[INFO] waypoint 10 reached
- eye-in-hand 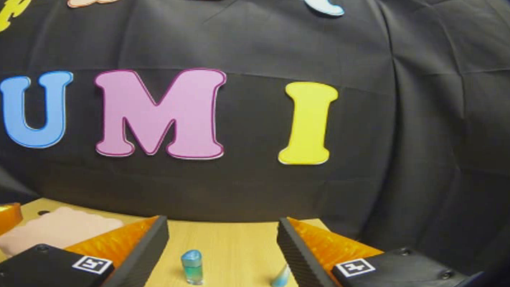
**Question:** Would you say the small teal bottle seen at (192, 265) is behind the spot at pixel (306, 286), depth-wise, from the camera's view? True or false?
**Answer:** True.

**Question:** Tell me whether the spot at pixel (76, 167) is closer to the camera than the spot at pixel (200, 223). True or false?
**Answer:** True.

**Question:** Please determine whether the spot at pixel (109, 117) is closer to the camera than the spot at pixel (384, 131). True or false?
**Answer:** True.

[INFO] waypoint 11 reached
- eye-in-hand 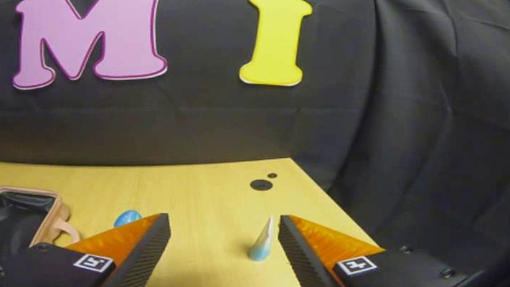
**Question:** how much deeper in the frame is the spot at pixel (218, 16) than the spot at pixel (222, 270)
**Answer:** My estimate is 108 mm.

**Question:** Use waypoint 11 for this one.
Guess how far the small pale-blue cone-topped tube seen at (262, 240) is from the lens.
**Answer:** It's about 317 mm away.

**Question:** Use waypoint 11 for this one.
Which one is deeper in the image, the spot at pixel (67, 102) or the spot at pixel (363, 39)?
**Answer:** The more distant is the spot at pixel (363, 39).

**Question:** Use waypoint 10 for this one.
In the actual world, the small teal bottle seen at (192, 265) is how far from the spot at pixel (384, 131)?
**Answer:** Close to 763 mm.

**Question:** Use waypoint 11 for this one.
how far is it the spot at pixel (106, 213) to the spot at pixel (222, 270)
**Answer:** Best guess: 278 mm.

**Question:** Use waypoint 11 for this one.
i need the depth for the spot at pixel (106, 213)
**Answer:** Depth: 382 mm.

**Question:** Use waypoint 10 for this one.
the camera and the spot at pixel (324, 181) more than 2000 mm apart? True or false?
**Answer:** False.

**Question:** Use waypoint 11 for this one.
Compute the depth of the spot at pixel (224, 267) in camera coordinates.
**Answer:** Its depth is about 309 mm.

